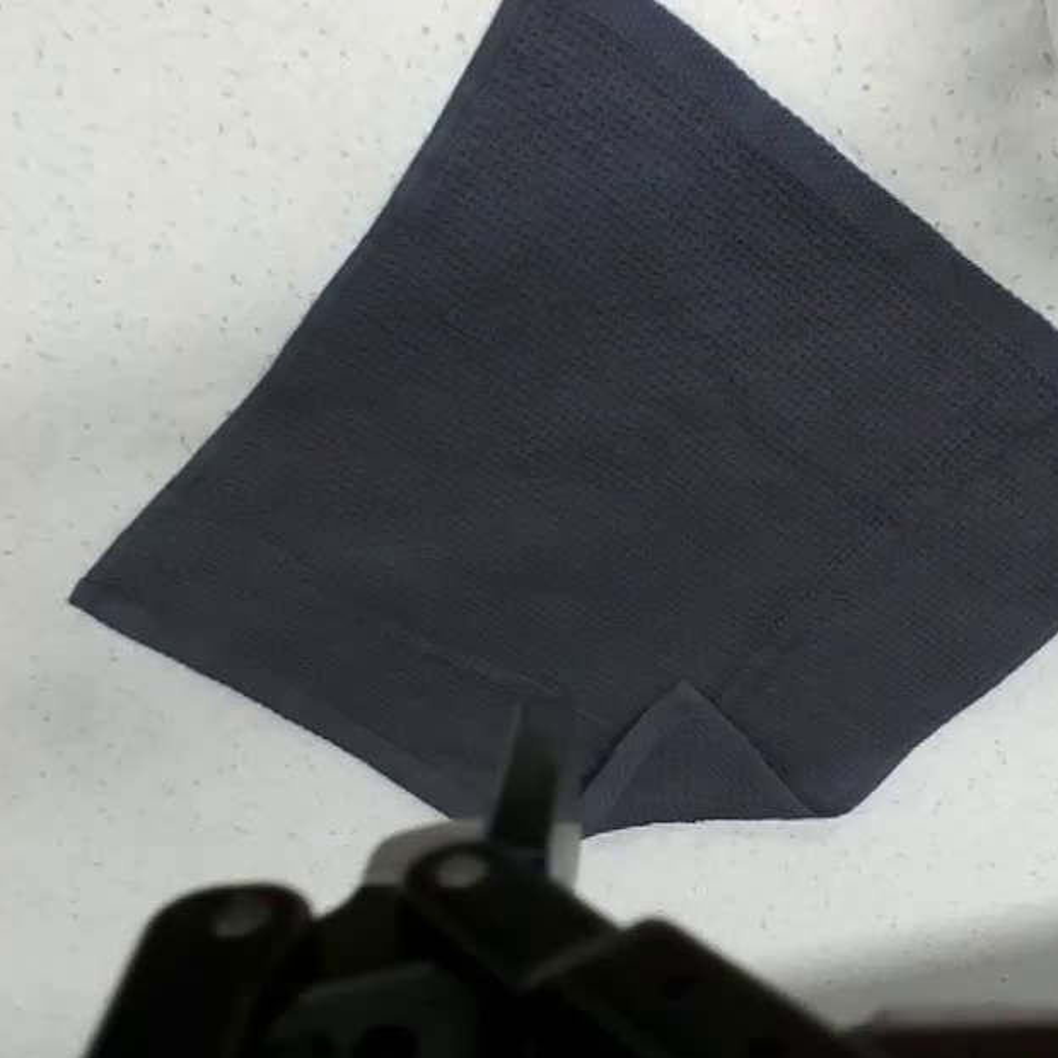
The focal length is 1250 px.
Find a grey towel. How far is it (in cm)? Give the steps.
Pixel: (671, 463)
Endpoints: (333, 280), (940, 723)
Span in pixels = sqrt((940 - 333)^2 + (723 - 280)^2) = 751 px
Actual span: about 33.1 cm
Depth = focal length * actual span / span in pixels = 1250 * 33.1 / 751 = 55.1 cm
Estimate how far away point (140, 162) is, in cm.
45.7
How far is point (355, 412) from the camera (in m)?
0.506
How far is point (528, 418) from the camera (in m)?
0.509
